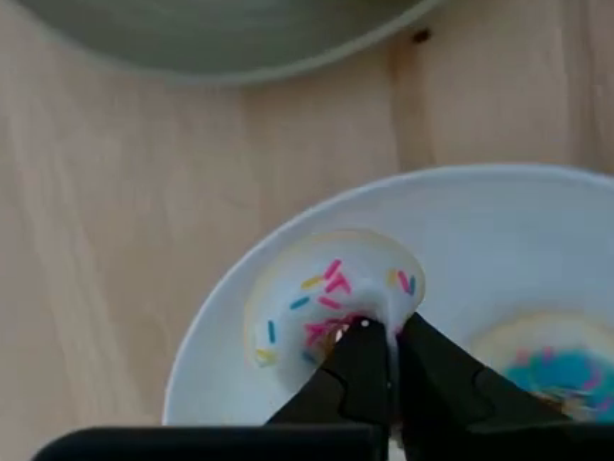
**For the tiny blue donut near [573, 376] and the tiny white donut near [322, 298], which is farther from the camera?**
the tiny blue donut

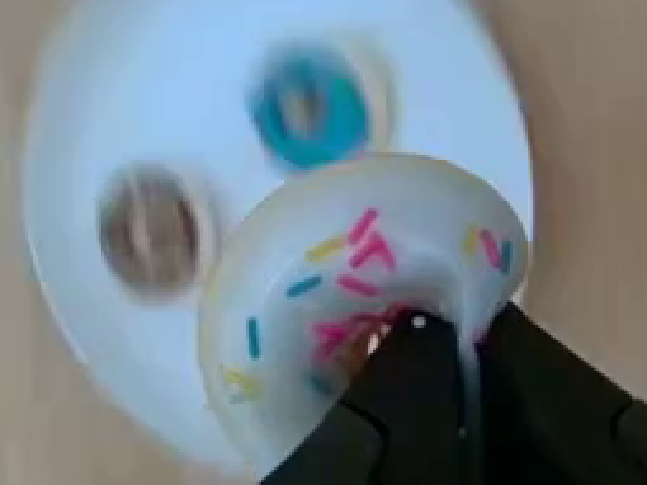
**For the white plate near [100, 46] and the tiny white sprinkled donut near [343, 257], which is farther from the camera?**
the white plate

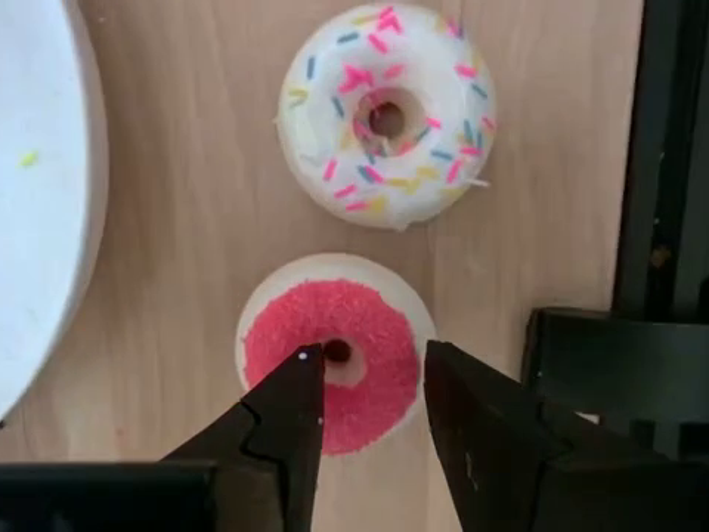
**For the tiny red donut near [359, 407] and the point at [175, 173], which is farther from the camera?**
the point at [175, 173]

